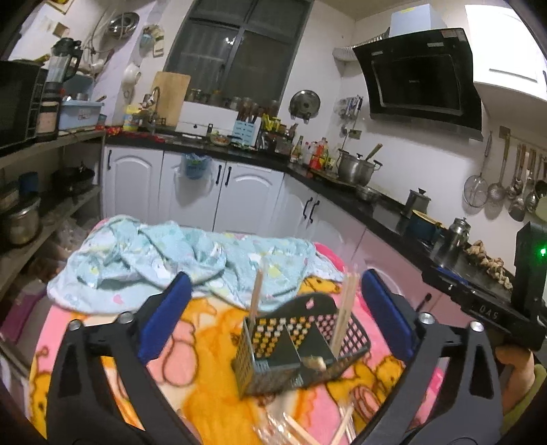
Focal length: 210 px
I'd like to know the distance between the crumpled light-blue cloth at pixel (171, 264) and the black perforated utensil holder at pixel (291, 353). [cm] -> It comes to 30.0 centimetres.
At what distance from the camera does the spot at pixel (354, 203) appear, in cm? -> The spot at pixel (354, 203) sits about 84.8 centimetres away.
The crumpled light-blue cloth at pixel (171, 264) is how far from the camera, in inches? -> 15.7 inches, roughly.
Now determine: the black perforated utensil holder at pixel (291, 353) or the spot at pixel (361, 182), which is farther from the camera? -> The spot at pixel (361, 182) is further away.
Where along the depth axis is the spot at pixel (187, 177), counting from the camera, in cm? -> The camera is 123.6 centimetres from the spot at pixel (187, 177).
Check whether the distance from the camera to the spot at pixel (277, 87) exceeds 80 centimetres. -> Yes.
